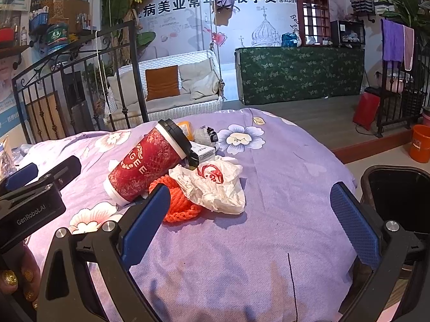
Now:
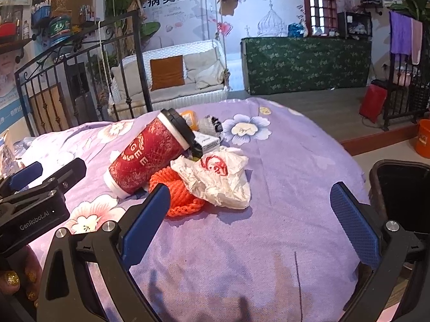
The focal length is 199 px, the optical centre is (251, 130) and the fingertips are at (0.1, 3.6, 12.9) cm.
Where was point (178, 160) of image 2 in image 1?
[175, 169]
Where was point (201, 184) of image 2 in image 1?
[198, 191]
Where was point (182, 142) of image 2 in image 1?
[179, 152]
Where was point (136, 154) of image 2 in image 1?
[135, 163]
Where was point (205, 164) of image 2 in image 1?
[202, 172]
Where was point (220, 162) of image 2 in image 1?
[215, 171]
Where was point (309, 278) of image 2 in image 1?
[302, 278]
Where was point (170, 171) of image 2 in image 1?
[168, 179]
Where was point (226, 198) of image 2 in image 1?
[222, 203]
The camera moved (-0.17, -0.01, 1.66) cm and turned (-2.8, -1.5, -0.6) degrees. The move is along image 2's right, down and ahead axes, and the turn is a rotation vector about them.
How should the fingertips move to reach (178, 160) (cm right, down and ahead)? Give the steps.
Same point in image 1: (175, 169)
Lens distortion: small
With the camera's turn undone = (175, 169) rotated by (2.8, 1.5, 0.6) degrees = (181, 158)
Disparity in x = 181 − 178 = 3 px, too small to triangulate
Depth ≈ 28.1 cm
Right of the camera ≈ -11.0 cm
Down from the camera ≈ 4.4 cm
From the fingertips = (right, down, depth) − fingertips = (-11.0, 4.4, 28.1) − (0.1, 3.6, 12.9) = (-11.1, 0.8, 15.2) cm
Between the fingers? no
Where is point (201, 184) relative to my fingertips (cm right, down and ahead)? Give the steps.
Same point in image 1: (198, 191)
Lens distortion: small
With the camera's turn undone = (198, 191) rotated by (2.8, 1.5, 0.6) degrees = (204, 180)
Disparity in y = 180 − 184 = -4 px, too small to triangulate
Depth ≈ 24.0 cm
Right of the camera ≈ -6.4 cm
Down from the camera ≈ 6.8 cm
From the fingertips = (right, down, depth) − fingertips = (-6.4, 6.8, 24.0) − (0.1, 3.6, 12.9) = (-6.5, 3.2, 11.1) cm
Between the fingers? no
